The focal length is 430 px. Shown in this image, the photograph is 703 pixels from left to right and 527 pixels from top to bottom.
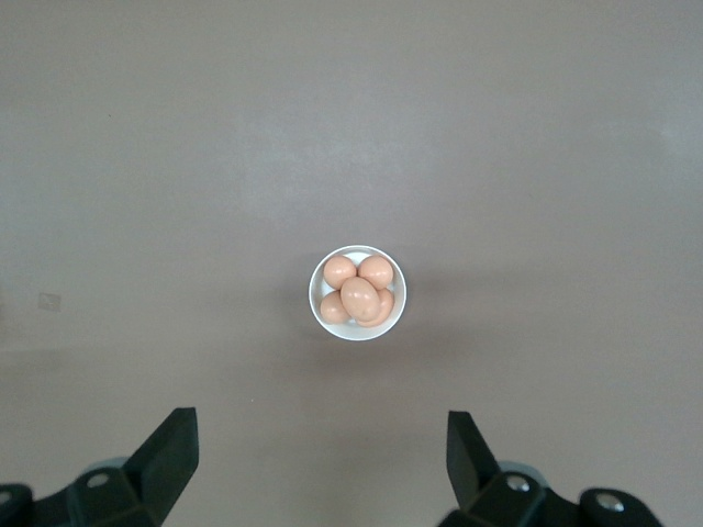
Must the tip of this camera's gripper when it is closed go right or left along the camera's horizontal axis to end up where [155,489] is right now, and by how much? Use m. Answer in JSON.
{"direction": "left", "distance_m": 0.045}

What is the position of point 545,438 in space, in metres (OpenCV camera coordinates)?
(0.270, 0.245, 0.596)

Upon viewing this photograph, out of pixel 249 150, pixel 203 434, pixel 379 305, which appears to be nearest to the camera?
pixel 379 305

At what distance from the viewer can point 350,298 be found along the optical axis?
0.498 meters

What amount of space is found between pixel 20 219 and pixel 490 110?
630 mm

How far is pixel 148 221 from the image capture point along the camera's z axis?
0.557 metres

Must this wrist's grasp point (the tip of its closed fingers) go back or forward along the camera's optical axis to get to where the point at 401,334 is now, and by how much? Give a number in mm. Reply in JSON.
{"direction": "forward", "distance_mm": 413}

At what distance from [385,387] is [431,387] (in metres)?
0.064

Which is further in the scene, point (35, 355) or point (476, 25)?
point (35, 355)

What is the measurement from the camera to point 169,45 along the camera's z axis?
0.530 meters

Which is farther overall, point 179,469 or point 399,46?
point 399,46

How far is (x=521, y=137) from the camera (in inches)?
21.49

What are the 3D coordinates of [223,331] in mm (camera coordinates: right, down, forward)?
(-177, 89, 575)

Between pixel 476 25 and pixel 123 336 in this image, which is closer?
pixel 476 25

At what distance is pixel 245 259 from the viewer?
22.18 inches

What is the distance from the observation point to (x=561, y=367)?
0.583 m

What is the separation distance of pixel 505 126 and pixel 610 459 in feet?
1.604

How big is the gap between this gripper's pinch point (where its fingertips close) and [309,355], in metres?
0.424

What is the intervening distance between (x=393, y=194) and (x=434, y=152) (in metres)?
0.076

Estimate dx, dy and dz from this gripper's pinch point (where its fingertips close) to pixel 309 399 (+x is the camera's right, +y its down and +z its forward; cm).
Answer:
(-5.2, 12.6, 42.4)

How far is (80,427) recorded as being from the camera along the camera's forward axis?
1.938 ft

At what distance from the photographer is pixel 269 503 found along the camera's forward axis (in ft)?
1.992

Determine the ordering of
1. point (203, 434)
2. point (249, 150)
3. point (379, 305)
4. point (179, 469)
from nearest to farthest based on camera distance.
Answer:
point (179, 469) → point (379, 305) → point (249, 150) → point (203, 434)

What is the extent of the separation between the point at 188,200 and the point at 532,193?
17.70 inches

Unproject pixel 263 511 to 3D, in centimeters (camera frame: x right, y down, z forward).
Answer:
(-13.2, 35.5, 60.9)

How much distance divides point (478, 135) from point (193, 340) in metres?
0.465

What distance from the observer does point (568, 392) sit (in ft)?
1.928
